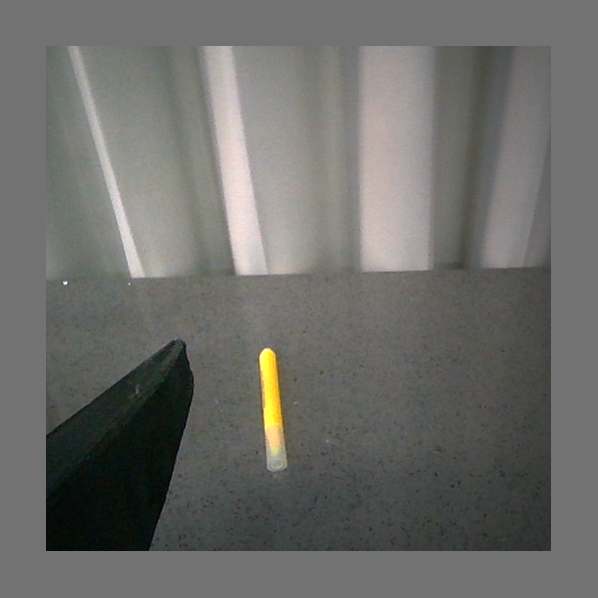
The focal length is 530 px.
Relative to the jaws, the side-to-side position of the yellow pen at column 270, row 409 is 8.1 cm left.
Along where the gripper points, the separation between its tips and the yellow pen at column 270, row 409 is 24.6 cm.
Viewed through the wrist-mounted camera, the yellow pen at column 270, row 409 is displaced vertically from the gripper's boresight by 28.6 cm down.
